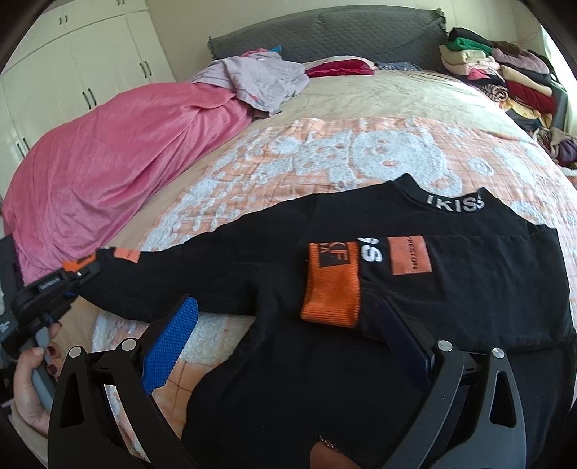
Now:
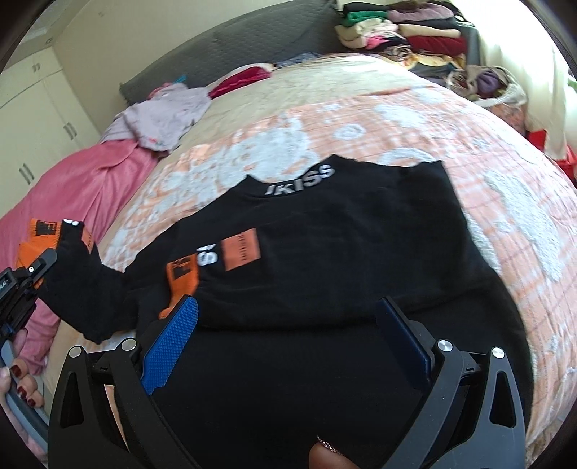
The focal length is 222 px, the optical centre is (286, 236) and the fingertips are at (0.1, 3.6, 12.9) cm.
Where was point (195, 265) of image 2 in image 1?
[355, 258]
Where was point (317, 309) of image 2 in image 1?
[482, 336]
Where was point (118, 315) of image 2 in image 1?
[209, 291]
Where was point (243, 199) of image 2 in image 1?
[403, 199]
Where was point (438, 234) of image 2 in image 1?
[552, 292]
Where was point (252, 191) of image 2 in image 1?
[412, 194]
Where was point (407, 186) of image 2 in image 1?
[535, 242]
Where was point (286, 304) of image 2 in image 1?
[459, 327]
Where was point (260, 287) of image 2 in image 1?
[435, 303]
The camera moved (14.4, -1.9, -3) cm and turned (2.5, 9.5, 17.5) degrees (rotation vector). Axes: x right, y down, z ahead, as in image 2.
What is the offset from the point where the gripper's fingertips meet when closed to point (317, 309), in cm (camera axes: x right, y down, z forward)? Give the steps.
Same point in image 1: (482, 336)
Lens distortion: too large to triangulate
Estimated depth ~ 17.7 cm
Right of the camera ~ 2.6 cm
Down from the camera ~ 6.1 cm
Offset = (right, down, depth) - fingertips = (2.6, 6.1, 17.7) - (0.1, 3.6, 12.9) = (2.5, 2.5, 4.8) cm
Between the fingers? no
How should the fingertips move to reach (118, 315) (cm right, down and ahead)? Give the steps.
Same point in image 1: (209, 291)
Lens distortion: too large to triangulate
Estimated depth ~ 22.6 cm
Right of the camera ~ -23.2 cm
Down from the camera ~ 10.8 cm
Offset = (right, down, depth) - fingertips = (-23.2, 10.8, 22.6) - (0.1, 3.6, 12.9) = (-23.3, 7.2, 9.7) cm
Between the fingers? no
